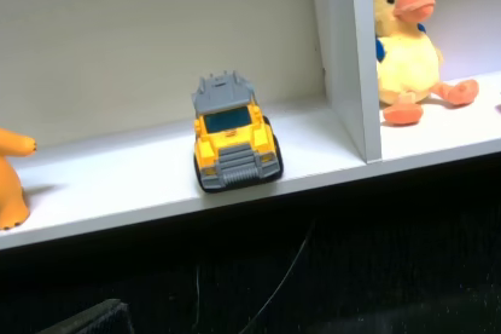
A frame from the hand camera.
breadth of the yellow toy truck:
53 mm
measured depth of the yellow toy truck:
272 mm
measured depth of the yellow plush duck:
341 mm
